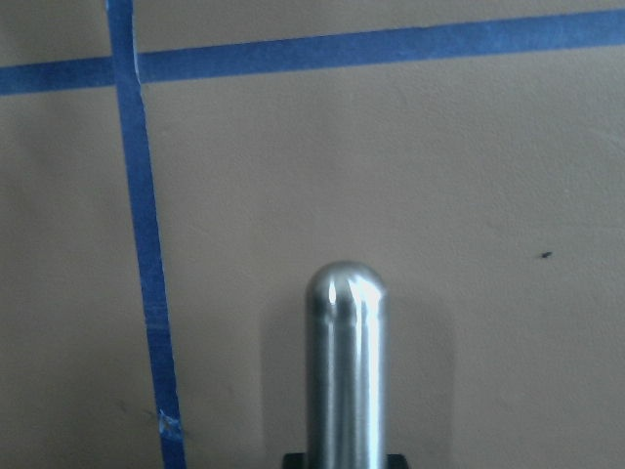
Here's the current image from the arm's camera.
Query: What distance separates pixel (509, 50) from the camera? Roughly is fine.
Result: 14 centimetres.
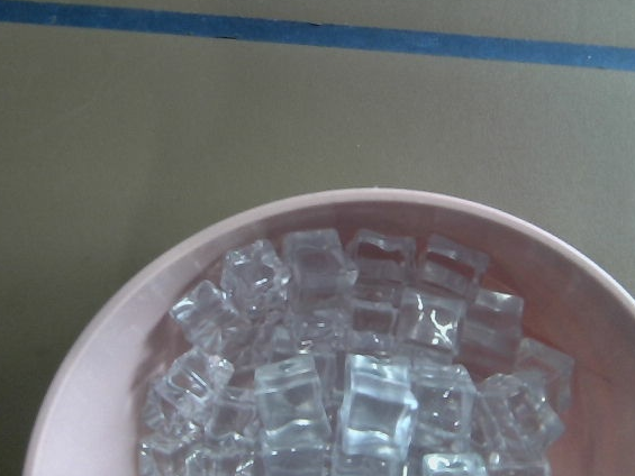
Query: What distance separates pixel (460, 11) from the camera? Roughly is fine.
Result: 23 centimetres.
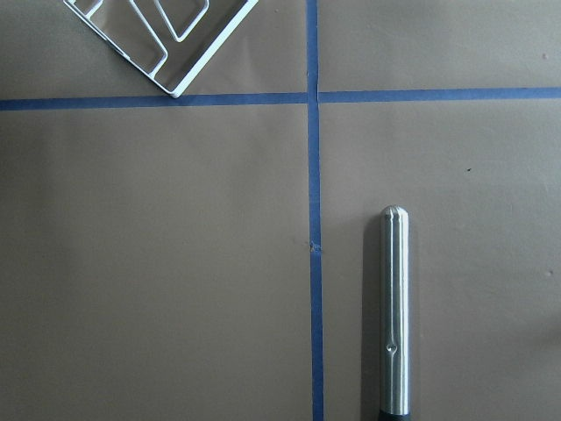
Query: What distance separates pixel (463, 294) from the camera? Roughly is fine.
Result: 36 centimetres.
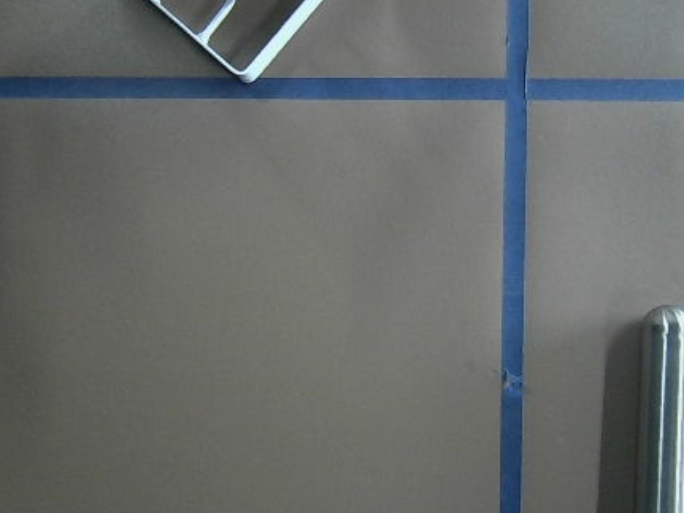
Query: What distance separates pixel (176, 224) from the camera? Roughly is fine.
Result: 35 centimetres.
